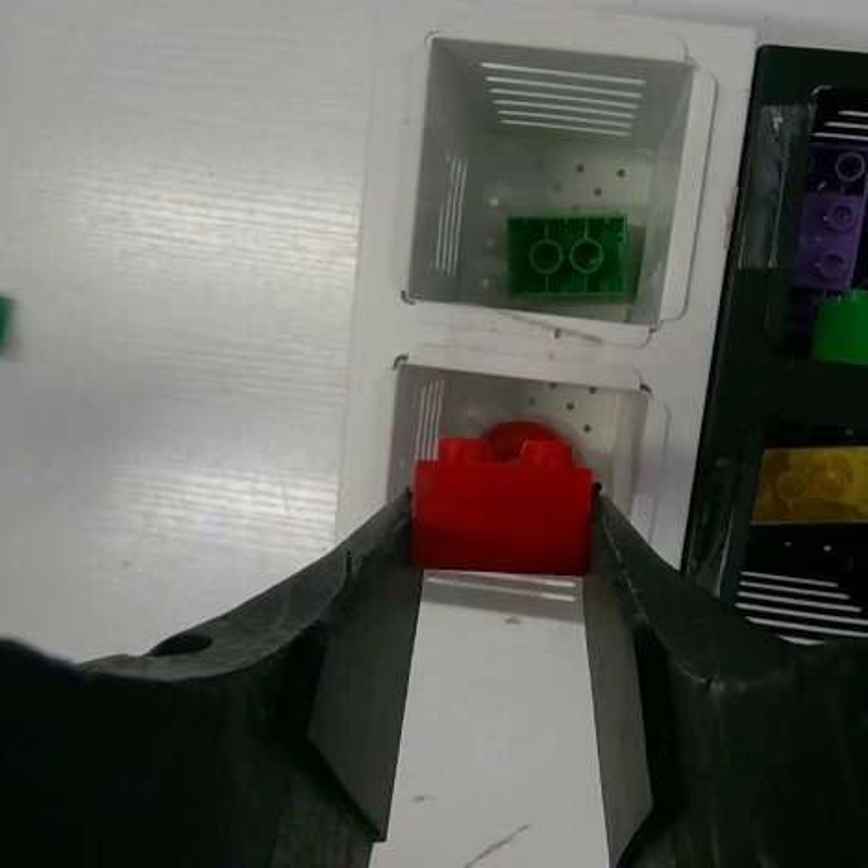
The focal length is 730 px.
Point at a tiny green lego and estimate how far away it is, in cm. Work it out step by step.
Location: (563, 258)
Opposite edges: (508, 257), (626, 257)
Apparent size = 626 - 508 = 118 px
True size ≈ 4.7 cm
Depth = focal length × true size / apparent size = 730 × 4.7 / 118 = 29.1 cm
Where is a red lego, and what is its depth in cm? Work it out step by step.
Location: (485, 515)
Opposite edges: (412, 502), (590, 510)
Apparent size = √((590 - 412)² + (510 - 502)²) = 178 px
True size ≈ 3.2 cm
Depth = focal length × true size / apparent size = 730 × 3.2 / 178 = 13.1 cm
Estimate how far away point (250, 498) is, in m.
0.362
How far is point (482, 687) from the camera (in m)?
0.367
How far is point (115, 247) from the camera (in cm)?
35.0
